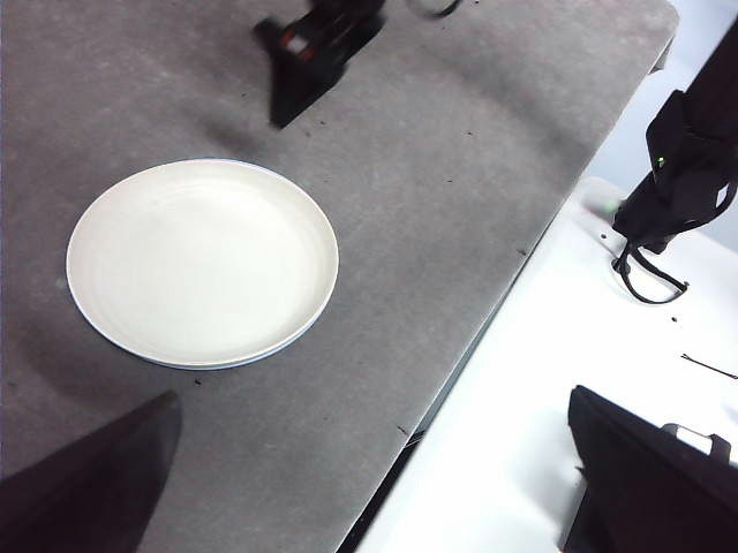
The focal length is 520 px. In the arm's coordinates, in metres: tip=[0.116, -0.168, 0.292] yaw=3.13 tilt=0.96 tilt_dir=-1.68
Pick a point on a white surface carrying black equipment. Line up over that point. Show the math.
White surface carrying black equipment: pixel (675, 174)
Spot straight below the gripper: below the picture
Offset right in the picture ≈ 0.279 m
Offset up in the picture ≈ 0.280 m
Picture right, in the arm's axes = (cos(yaw), sin(yaw)) = (cos(3.13), sin(3.13)) = (-1.000, 0.012)
Picture up, in the arm's axes = (-sin(yaw), cos(yaw)) = (-0.012, -1.000)
Move = offset right × picture right + offset up × picture up = 0.279 × (-1.000, 0.012) + 0.280 × (-0.012, -1.000) = (-0.282, -0.277) m
Target = tip + move = (0.116, -0.168) + (-0.282, -0.277) = (-0.166, -0.445) m
Distance to move = √((-0.282)² + (-0.277)²) = 0.395 m
Already lined up (within 0.02 m)? 0.395 ≥ 0.02, so no
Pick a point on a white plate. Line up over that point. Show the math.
White plate: pixel (201, 263)
Spot straight below the gripper: below the picture
Offset right in the picture ≈ -0.114 m
Offset up in the picture ≈ 0.213 m
Picture right, in the arm's axes = (cos(yaw), sin(yaw)) = (cos(3.13), sin(3.13)) = (-1.000, 0.012)
Picture up, in the arm's axes = (-sin(yaw), cos(yaw)) = (-0.012, -1.000)
Move = offset right × picture right + offset up × picture up = -0.114 × (-1.000, 0.012) + 0.213 × (-0.012, -1.000) = (0.111, -0.214) m
Target = tip + move = (0.116, -0.168) + (0.111, -0.214) = (0.227, -0.382) m
Distance to move = √(0.111² + (-0.214)²) = 0.241 m
Already lined up (within 0.02 m)? 0.241 ≥ 0.02, so no
